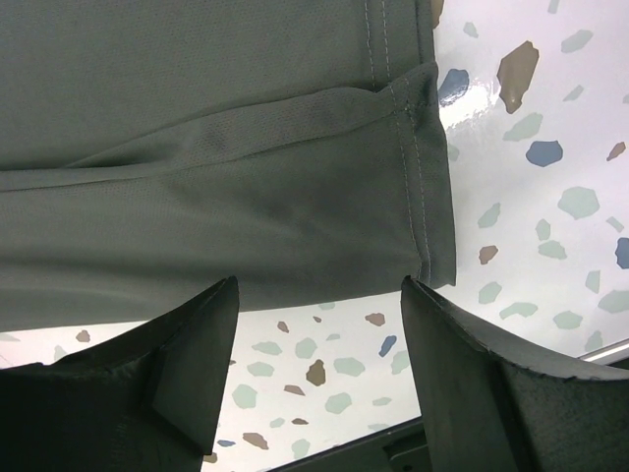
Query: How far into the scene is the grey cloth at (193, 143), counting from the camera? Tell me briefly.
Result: Roughly 17.0 centimetres.
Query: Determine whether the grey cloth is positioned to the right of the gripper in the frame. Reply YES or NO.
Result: NO
